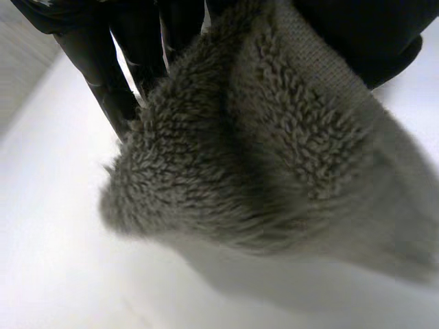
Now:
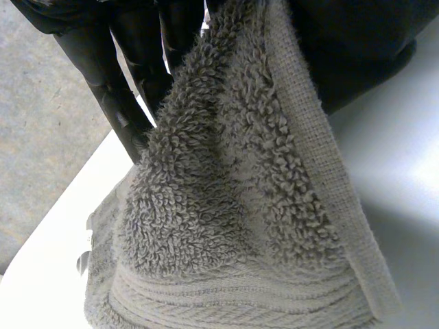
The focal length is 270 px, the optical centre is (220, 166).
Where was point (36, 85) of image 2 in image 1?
out of view
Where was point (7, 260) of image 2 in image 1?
out of view
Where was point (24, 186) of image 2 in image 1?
out of view
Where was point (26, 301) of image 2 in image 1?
out of view
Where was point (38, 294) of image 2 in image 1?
out of view
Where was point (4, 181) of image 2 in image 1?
out of view
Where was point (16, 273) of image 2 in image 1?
out of view
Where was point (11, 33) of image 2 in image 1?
out of view
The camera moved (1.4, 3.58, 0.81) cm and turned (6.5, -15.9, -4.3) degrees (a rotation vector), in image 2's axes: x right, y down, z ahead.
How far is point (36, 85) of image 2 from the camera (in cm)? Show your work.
Same point in image 1: out of view, so can't triangulate
Depth by eye ≈ 58.8 cm
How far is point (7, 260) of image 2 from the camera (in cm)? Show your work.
Same point in image 1: out of view, so can't triangulate
Depth by eye ≈ 61.7 cm
